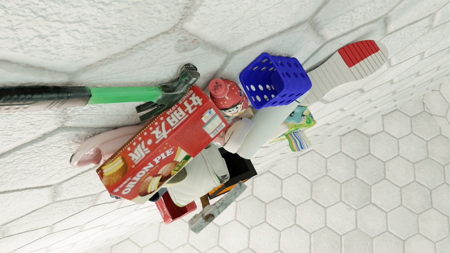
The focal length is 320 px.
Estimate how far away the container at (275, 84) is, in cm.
64.3
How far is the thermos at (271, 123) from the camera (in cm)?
79.4
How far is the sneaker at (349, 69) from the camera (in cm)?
81.5
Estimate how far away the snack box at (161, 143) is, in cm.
60.1
